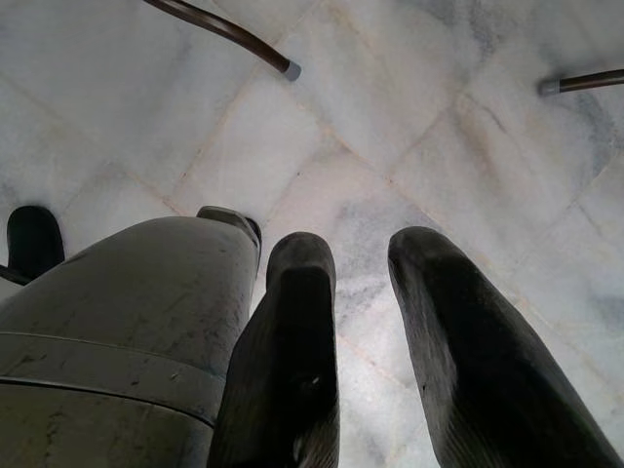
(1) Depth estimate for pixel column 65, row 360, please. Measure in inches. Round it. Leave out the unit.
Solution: 4
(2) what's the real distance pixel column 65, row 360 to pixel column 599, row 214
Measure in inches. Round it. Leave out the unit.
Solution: 32
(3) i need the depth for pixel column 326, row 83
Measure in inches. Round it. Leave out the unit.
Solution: 24
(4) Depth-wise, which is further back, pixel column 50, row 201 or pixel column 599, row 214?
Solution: pixel column 599, row 214
